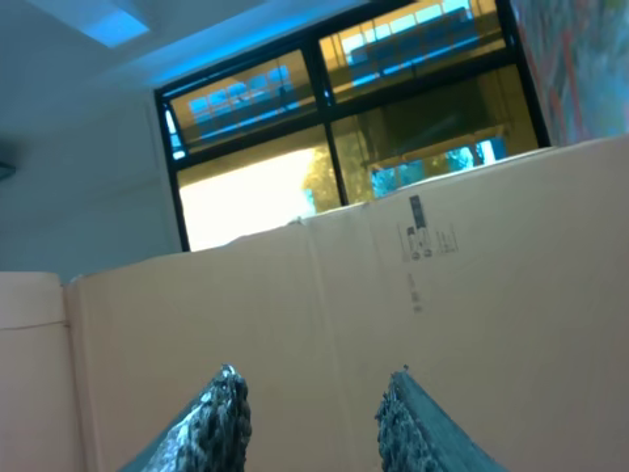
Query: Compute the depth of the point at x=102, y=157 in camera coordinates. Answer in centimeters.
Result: It's about 327.1 centimeters away.
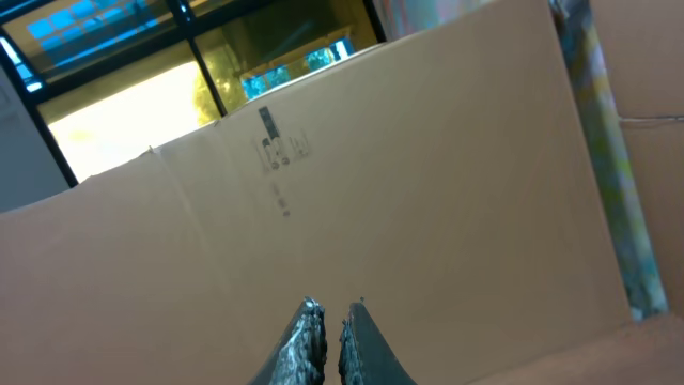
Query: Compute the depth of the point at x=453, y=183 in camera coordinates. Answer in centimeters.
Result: It's about 72.3 centimeters away.
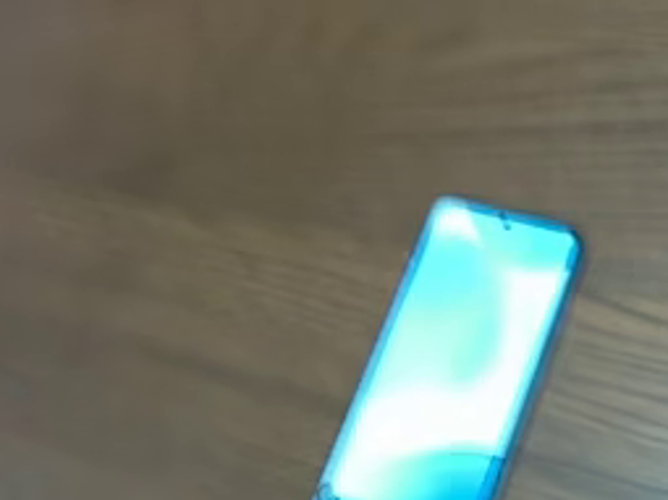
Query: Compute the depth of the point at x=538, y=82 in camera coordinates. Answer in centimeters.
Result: It's about 40.1 centimeters away.
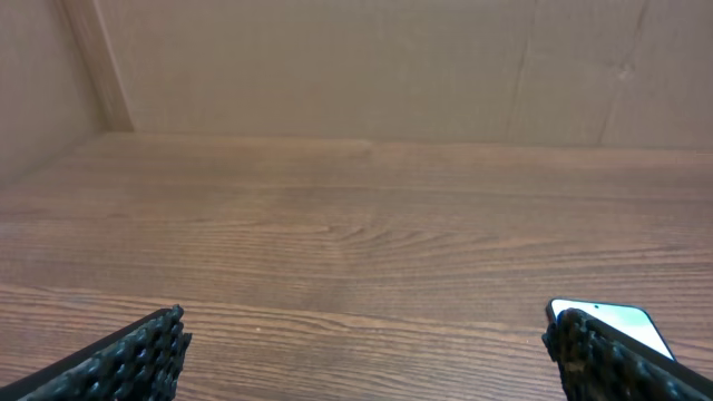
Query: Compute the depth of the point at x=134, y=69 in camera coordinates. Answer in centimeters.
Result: It's about 61.0 centimeters away.
